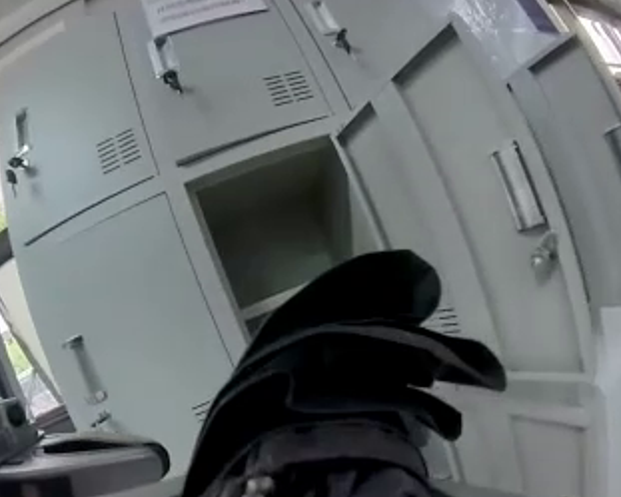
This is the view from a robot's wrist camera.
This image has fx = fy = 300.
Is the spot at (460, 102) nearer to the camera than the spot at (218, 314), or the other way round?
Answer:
the spot at (460, 102)
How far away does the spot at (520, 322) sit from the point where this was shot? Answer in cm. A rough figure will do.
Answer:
32 cm
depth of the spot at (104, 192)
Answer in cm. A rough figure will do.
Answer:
44 cm
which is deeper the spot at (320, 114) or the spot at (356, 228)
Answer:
the spot at (356, 228)
